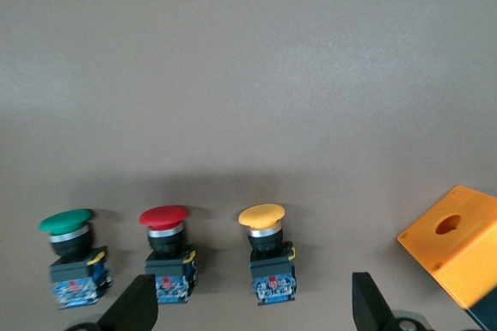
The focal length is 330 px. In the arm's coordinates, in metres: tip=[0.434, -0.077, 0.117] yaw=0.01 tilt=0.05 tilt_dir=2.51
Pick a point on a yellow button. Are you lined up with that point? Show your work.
Yellow button: at (267, 248)
Going straight down, the gripper lands at: (266, 223)
Error right in the image ~ 0.000 m
Error up in the image ~ -0.022 m
Image right, in the arm's axes = (cos(yaw), sin(yaw)) = (cos(0.01), sin(0.01)) = (1.000, 0.010)
Image up, in the arm's axes = (-sin(yaw), cos(yaw)) = (-0.010, 1.000)
Move = error right * image right + error up * image up = 0.000 * (1.000, 0.010) + (-0.022) * (-0.010, 1.000) = (0.000, -0.022) m
Target = tip + move = (0.434, -0.077) + (0.000, -0.022) = (0.434, -0.099) m
Distance to move = sqrt(0.000**2 + (-0.022)**2) = 0.022 m
Lined up (within 0.02 m)? 0.022 >= 0.02, so no
